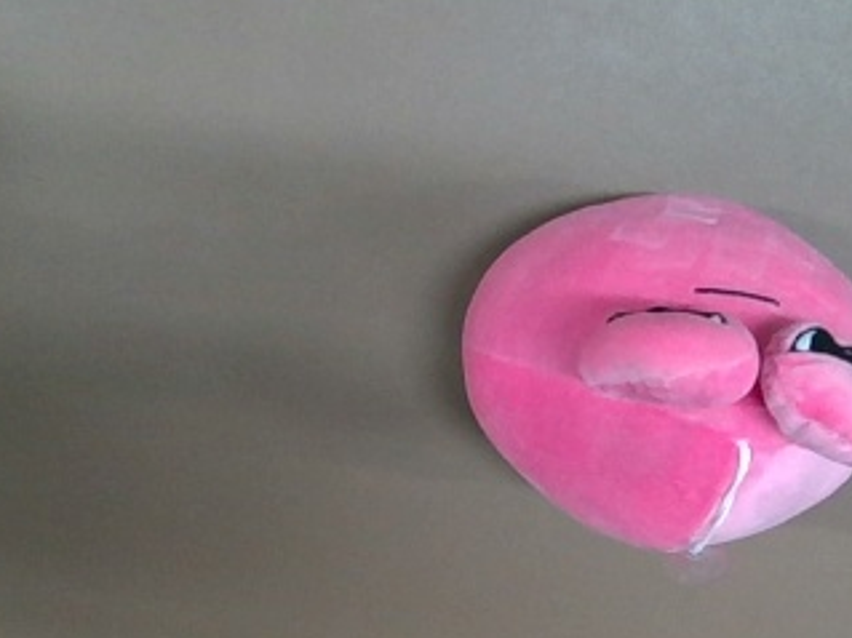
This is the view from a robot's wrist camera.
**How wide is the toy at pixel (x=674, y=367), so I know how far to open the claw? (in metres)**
0.163

